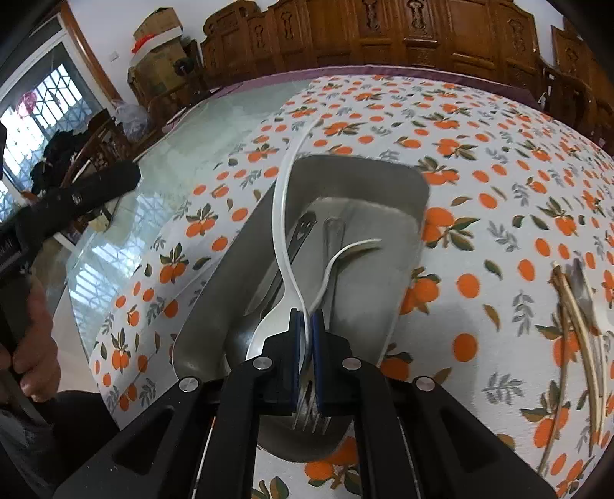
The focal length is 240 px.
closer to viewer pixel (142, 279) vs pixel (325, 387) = pixel (325, 387)
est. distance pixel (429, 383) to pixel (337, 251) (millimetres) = 144
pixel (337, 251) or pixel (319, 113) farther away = pixel (319, 113)
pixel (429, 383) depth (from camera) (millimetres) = 65
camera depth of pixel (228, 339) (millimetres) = 179
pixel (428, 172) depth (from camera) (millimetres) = 221
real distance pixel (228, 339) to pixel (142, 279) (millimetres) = 182
